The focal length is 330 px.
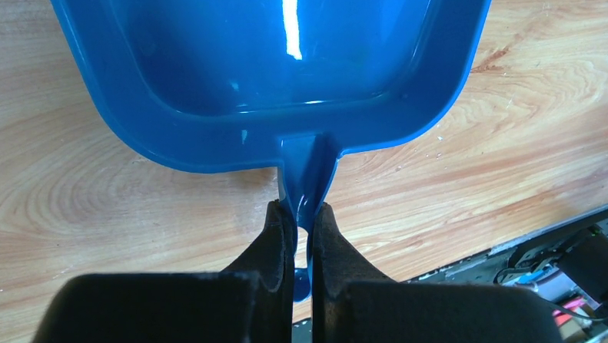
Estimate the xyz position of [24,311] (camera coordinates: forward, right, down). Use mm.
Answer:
(146, -123, 62)

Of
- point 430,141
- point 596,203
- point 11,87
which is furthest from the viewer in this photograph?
point 596,203

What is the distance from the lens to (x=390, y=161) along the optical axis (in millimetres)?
177

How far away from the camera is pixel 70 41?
3.01 inches

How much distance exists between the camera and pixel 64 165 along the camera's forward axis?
111 millimetres

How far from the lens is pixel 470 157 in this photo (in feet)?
0.675

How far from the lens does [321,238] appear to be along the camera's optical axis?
0.328ft

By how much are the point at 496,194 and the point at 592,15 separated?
0.133 metres

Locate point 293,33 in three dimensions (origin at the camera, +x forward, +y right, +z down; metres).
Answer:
(0.111, -0.004, -0.047)

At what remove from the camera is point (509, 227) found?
12.23 inches

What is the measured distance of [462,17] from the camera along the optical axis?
0.358 feet

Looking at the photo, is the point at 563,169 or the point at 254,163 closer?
the point at 254,163

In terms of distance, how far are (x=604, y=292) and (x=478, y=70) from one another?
0.351m

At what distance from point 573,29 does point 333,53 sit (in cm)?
13.8

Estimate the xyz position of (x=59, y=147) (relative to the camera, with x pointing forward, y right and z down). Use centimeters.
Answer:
(10.7, -7.9, -0.8)

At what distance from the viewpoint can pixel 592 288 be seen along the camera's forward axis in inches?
14.10

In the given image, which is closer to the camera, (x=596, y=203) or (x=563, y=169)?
(x=563, y=169)

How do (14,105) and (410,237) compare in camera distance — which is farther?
(410,237)

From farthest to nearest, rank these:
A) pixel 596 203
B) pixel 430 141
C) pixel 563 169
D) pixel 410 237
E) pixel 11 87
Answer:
pixel 596 203 > pixel 563 169 > pixel 410 237 > pixel 430 141 > pixel 11 87

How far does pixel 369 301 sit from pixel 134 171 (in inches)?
4.52

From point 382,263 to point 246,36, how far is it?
0.201 m

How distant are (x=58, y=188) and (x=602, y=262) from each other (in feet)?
1.588

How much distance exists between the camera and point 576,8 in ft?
0.512
